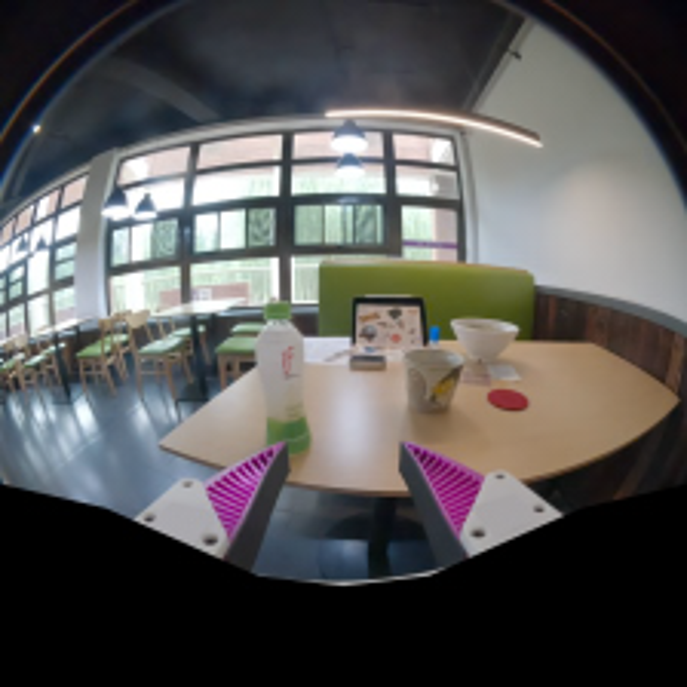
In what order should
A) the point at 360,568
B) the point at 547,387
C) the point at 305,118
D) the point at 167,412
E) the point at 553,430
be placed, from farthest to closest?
the point at 305,118 → the point at 167,412 → the point at 360,568 → the point at 547,387 → the point at 553,430

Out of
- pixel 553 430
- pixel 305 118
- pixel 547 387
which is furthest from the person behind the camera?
pixel 305 118

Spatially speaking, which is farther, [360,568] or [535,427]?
[360,568]

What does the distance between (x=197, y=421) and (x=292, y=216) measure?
3090mm

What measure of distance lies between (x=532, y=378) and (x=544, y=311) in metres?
1.06

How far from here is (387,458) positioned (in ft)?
1.02

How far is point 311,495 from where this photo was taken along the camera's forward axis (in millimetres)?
1119

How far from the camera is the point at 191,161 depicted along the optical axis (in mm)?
2480

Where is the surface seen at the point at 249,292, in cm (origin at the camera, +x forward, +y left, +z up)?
(311.6, 115.0, 60.9)

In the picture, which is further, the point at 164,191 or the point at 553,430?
the point at 164,191

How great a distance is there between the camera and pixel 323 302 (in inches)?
56.30

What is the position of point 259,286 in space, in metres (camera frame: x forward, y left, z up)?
(3.110, 1.031, 0.680)

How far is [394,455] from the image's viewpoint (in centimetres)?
31.8

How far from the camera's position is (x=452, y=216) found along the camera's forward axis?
315.3cm

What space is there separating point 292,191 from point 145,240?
7.007 ft

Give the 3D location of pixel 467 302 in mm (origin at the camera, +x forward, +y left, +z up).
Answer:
(1356, -680, 223)

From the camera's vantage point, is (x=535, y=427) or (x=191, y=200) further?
(x=191, y=200)

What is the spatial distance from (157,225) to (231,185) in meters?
1.15

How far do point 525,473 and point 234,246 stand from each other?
133.54 inches

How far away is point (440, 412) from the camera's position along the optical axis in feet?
1.36

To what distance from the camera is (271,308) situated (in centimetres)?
30.0

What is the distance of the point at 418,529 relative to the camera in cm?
88.4

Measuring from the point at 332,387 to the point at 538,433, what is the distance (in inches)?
15.46
